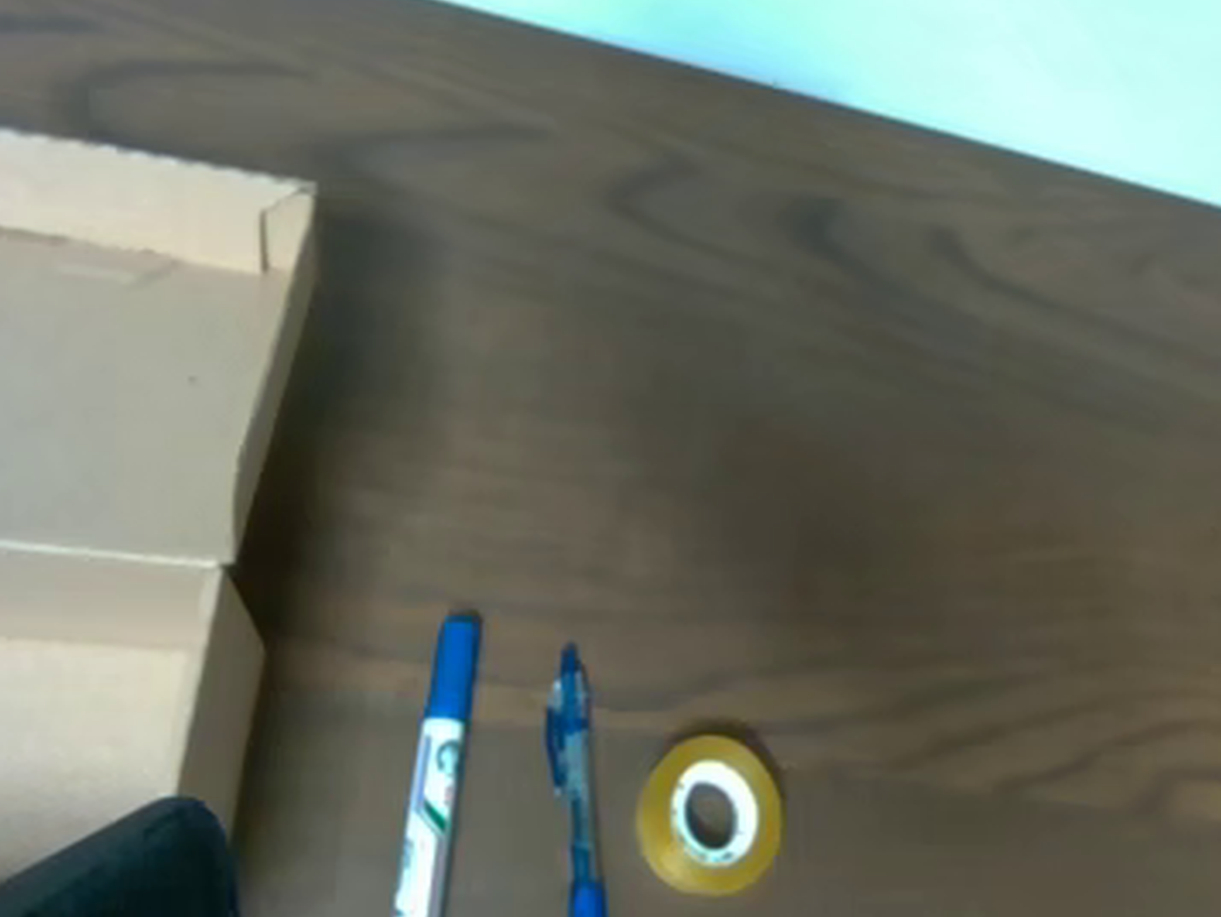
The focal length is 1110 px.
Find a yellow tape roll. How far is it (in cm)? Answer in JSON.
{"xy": [709, 867], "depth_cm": 41.4}
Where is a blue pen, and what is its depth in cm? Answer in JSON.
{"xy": [425, 840], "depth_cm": 39.4}
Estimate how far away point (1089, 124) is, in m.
0.600
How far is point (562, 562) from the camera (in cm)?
46.0
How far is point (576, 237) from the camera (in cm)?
52.2
